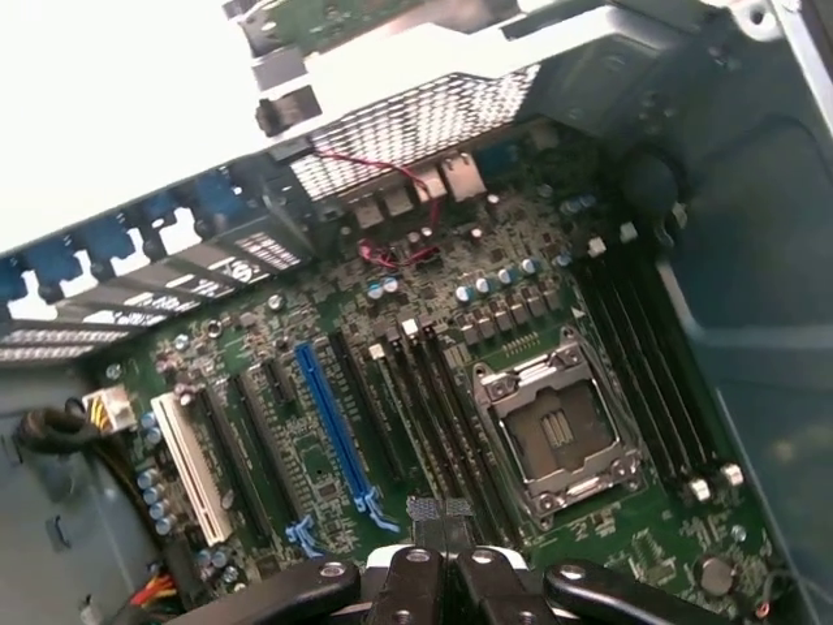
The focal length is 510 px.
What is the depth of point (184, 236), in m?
0.190
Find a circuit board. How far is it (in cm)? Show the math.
Pixel: (357, 363)
Edge pixels: (218, 592), (631, 370)
Span in pixels = sqrt((631 - 218)**2 + (592 - 370)**2) = 469 px
Real span ~ 26.7 cm
Distance = focal length * real span / span in pixels = 510 * 26.7 / 469 = 29.0 cm
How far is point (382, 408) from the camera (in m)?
0.295
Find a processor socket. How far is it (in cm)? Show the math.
Pixel: (553, 422)
Edge pixels: (529, 360), (589, 496)
Span in pixels = sqrt((589 - 529)**2 + (496 - 360)**2) = 149 px
Real span ~ 8.4 cm
Distance = focal length * real span / span in pixels = 510 * 8.4 / 149 = 28.8 cm
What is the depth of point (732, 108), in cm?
19.5
